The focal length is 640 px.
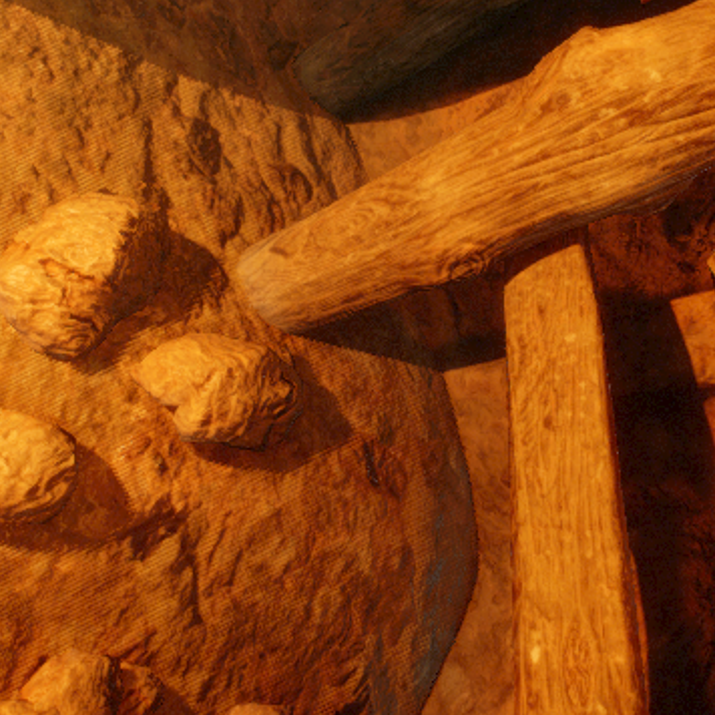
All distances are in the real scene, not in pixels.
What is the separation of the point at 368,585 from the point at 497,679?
519 mm

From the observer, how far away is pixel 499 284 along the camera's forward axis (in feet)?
7.88

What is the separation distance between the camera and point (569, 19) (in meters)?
2.30

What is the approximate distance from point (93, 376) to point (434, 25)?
65.6 inches

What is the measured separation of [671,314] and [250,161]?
1.55 m

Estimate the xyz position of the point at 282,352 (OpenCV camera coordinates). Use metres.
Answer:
(-0.21, -0.03, 1.97)

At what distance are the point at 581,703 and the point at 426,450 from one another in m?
1.16

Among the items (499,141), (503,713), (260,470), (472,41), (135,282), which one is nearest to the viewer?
(499,141)

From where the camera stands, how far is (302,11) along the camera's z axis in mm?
2739

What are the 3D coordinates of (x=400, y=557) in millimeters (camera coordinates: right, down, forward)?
(157, 613, 2176)

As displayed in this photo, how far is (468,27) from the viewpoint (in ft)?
7.43

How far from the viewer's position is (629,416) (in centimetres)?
197

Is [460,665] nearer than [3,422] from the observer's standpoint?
No

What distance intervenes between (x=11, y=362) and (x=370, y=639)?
4.15ft

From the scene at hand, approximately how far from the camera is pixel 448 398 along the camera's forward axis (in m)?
2.47

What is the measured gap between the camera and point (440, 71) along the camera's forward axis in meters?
2.54

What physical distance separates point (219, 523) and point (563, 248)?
113 cm

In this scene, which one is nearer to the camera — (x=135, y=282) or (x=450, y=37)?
(x=135, y=282)

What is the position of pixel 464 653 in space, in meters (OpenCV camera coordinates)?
(0.38, 0.95, 2.28)

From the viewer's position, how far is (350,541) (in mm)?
2054

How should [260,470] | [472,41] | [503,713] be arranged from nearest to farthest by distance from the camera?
1. [260,470]
2. [503,713]
3. [472,41]

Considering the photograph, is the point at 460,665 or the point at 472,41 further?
the point at 472,41

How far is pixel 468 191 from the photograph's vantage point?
153 centimetres
